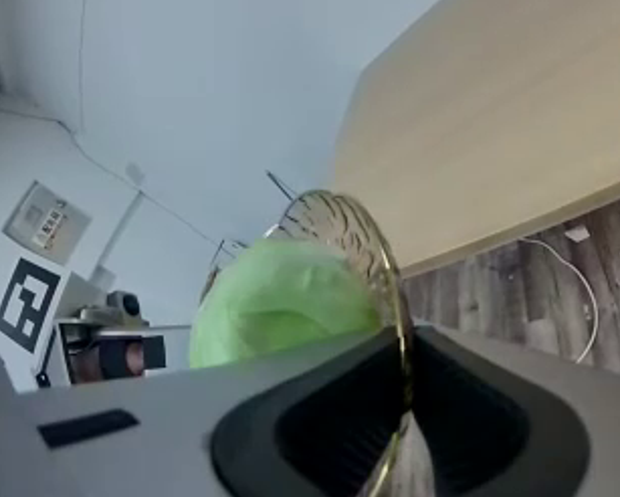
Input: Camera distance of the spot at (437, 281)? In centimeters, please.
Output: 129.3 centimeters
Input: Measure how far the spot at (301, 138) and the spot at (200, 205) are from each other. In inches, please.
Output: 49.8 inches
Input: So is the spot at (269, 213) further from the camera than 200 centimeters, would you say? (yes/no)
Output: yes
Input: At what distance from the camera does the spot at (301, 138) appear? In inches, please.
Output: 63.9 inches
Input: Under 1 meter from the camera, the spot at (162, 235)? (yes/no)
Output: no
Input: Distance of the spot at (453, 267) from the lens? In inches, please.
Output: 48.6 inches
